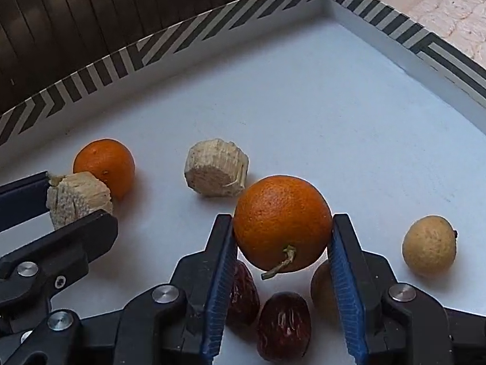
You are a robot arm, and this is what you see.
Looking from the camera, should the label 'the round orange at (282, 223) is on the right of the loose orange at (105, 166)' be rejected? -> No
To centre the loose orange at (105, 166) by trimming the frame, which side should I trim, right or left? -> Right
